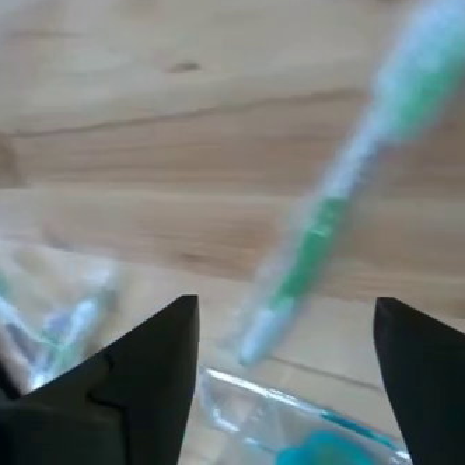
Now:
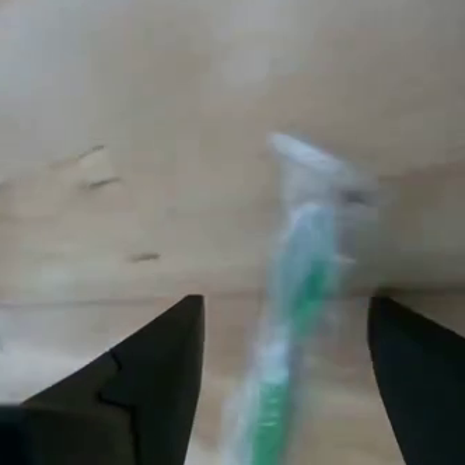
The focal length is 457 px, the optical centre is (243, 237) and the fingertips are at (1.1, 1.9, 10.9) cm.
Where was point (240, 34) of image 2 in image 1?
out of view
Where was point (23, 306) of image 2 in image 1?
[50, 132]
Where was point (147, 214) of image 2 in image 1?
[198, 19]
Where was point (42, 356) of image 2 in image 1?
[73, 189]
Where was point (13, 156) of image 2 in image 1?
out of view
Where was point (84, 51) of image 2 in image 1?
out of view
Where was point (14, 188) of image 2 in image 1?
out of view
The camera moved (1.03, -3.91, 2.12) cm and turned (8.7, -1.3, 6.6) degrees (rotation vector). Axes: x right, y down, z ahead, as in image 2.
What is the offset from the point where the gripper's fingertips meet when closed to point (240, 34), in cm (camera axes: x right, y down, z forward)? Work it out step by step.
Same point in image 1: out of view, so can't triangulate
Depth ≈ 9.2 cm
Right of the camera = (x − centre x) × depth ÷ focal length = (240 − 243) × 9.2 ÷ 457 = -0.1 cm
Down from the camera = (y − centre y) × depth ÷ focal length = (34 − 237) × 9.2 ÷ 457 = -4.1 cm
Offset = (right, down, depth) − fingertips = (-0.1, -4.1, 9.2) − (1.1, 1.9, 10.9) = (-1.2, -6.0, -1.7) cm
Would closing now pinch that exact spot? no
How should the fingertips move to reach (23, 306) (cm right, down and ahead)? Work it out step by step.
Same point in image 1: (50, 132)
Lens distortion: small
With the camera's turn undone = (50, 132) rotated by (-8.7, 1.3, -6.6) degrees = (59, 225)
Disparity in y = 225 − 306 = -81 px
Pixels from centre = 225 − 237 = -12 px
Depth = (focal length × move down − pixels from centre × move ahead) ÷ disparity = (457 × (-3.91) − (-12) × 2.12) ÷ (-81) = (-1786.87 − (-25.44)) ÷ (-81) = -1761.43 ÷ (-81) = 21.7 cm
Right of the camera = (x − centre x) × depth ÷ focal length = (23 − 243) × 21.7 ÷ 457 = -10.4 cm
Down from the camera = (y − centre y) × depth ÷ focal length = (306 − 237) × 21.7 ÷ 457 = 3.3 cm
Offset = (right, down, depth) − fingertips = (-10.4, 3.3, 21.7) − (1.1, 1.9, 10.9) = (-11.5, 1.4, 10.8) cm
Would closing now pinch that exact spot? no
